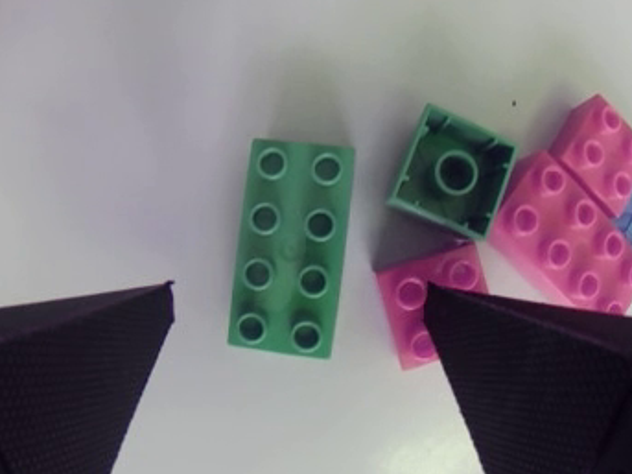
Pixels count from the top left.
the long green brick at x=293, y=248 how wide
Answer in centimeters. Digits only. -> 3.1
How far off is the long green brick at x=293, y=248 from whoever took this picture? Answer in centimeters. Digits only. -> 12.0
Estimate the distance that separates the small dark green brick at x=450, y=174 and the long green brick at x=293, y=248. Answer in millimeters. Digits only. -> 52
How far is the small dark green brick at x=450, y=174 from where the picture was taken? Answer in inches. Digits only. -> 4.8
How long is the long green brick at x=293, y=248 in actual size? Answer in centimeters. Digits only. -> 6.3
